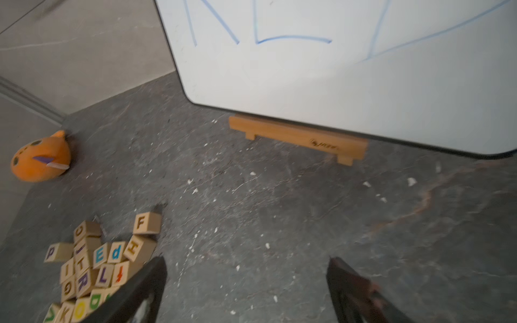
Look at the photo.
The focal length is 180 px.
With respect to the whiteboard located at (401,70), the fingertips show up on the left side of the frame.
As viewed by the camera, the grey stone slab located at (429,239) sits, relative to the gripper fingers, on the right.
The whiteboard located at (401,70) is the target; the vertical direction the grey stone slab located at (429,239) needs to travel in the image is up.
